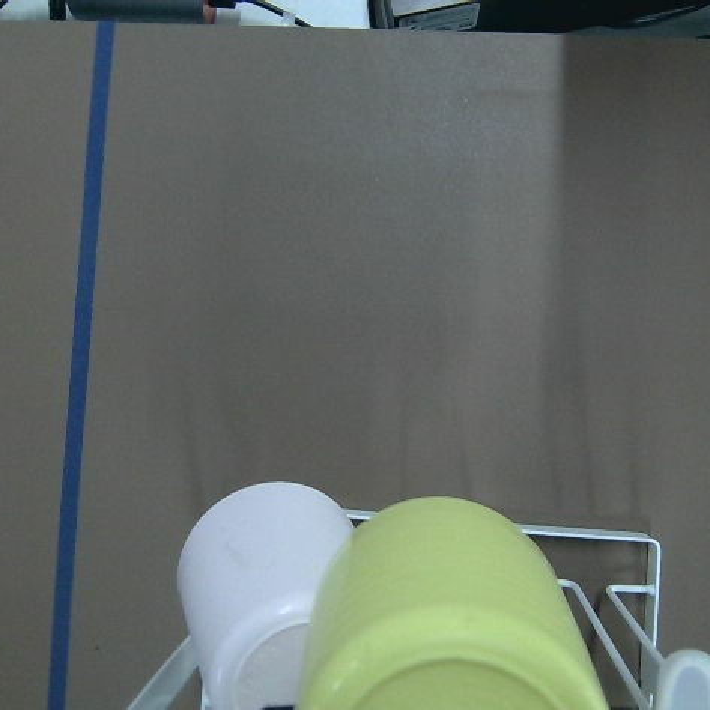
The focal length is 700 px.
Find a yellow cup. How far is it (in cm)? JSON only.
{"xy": [442, 620], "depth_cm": 12.7}
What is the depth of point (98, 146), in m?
0.38
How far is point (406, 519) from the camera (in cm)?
16.4
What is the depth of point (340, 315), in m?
0.38
